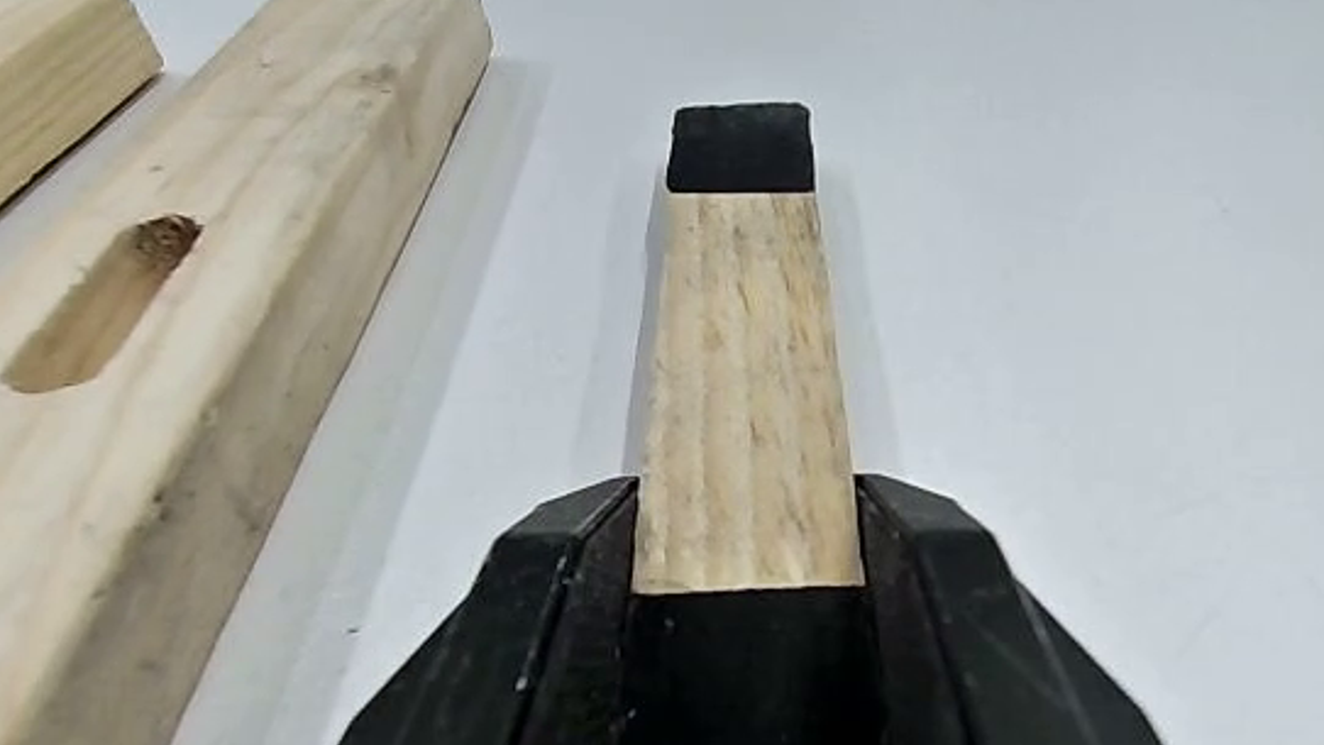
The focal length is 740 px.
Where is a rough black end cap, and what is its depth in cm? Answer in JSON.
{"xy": [741, 147], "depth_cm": 14.4}
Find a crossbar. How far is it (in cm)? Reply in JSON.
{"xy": [743, 384], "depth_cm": 10.7}
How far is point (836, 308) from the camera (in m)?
0.13
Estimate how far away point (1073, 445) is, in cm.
11.0
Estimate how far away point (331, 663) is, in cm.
8.7
